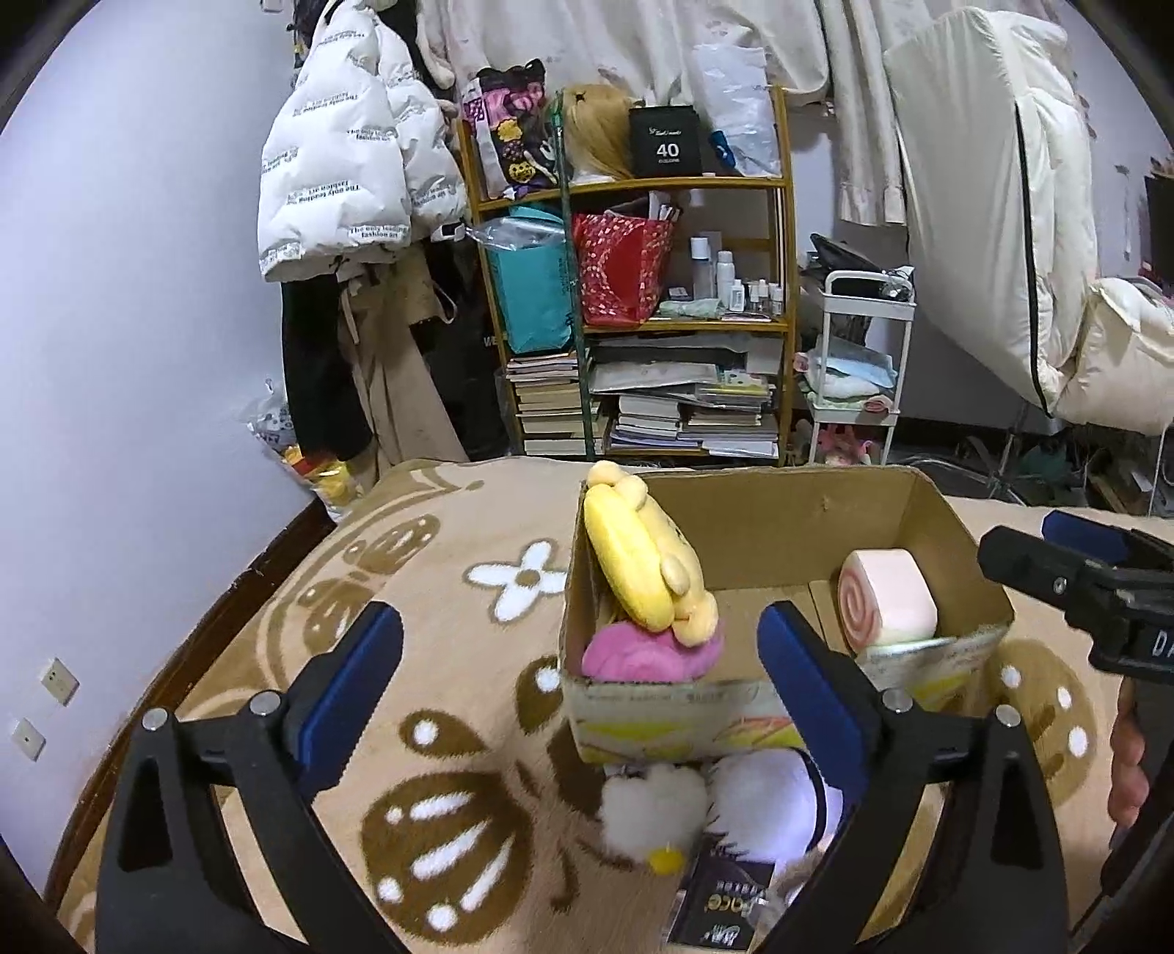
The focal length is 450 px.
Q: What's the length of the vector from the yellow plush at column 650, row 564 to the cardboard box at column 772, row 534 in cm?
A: 13.2 cm.
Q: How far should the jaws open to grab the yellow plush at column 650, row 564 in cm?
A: 4.4 cm.
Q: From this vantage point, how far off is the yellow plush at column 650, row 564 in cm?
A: 20.7 cm.
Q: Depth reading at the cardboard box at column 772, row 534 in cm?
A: 29.3 cm.
